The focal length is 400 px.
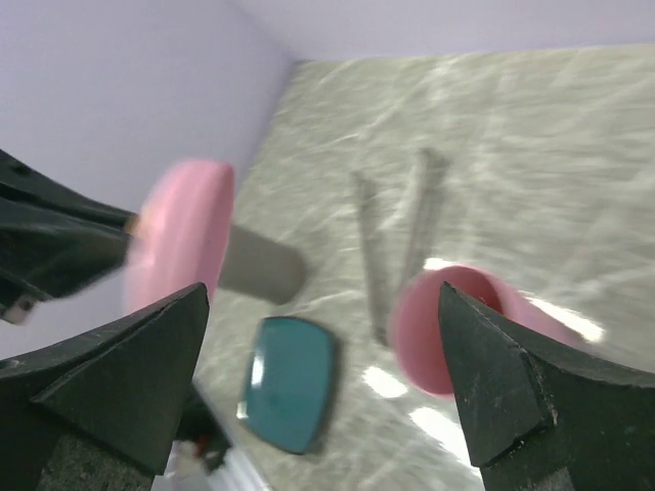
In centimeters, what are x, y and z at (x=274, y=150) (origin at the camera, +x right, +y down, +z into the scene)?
(-13.2, -20.3, 88.3)

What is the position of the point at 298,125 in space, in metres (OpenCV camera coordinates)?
(-0.078, -0.250, 0.852)

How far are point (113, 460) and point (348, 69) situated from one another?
2.654 feet

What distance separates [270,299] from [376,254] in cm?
20.2

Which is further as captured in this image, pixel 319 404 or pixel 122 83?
pixel 122 83

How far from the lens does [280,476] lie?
581mm

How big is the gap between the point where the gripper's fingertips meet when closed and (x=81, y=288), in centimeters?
16.8

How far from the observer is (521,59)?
529 millimetres

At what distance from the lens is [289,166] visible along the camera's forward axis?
82.4 centimetres

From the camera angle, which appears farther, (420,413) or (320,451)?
(320,451)

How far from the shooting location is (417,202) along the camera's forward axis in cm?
57.3

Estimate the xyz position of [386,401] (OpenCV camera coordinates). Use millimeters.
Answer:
(65, 199, 505)

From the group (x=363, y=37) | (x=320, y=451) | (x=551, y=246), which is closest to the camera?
(x=551, y=246)

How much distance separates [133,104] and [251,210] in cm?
30.5

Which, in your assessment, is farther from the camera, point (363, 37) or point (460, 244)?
point (363, 37)

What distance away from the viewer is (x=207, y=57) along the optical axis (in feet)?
2.751

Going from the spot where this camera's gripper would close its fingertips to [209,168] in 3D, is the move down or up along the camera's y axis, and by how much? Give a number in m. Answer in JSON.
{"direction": "up", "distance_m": 0.054}

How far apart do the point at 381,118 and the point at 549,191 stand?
0.321m

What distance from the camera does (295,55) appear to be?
0.931 meters

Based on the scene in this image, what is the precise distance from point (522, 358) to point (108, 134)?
0.870 m

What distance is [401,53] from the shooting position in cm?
69.4

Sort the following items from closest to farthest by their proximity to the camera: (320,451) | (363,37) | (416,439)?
(416,439) < (320,451) < (363,37)

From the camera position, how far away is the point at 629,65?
434 mm

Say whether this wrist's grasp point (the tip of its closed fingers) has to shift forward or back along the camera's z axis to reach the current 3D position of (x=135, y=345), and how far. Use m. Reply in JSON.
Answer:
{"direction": "back", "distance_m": 0.052}

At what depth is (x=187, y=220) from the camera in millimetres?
174

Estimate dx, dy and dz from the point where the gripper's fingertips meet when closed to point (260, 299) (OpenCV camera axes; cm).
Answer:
(-12.0, 7.5, 52.7)

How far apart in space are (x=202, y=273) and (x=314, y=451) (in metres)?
0.462
